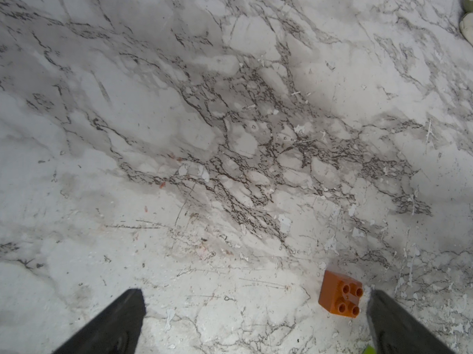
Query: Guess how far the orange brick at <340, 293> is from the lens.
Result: approximately 21.5 cm
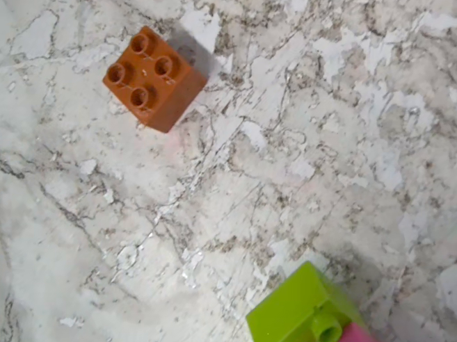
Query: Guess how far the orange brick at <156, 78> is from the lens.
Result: approximately 20.6 cm
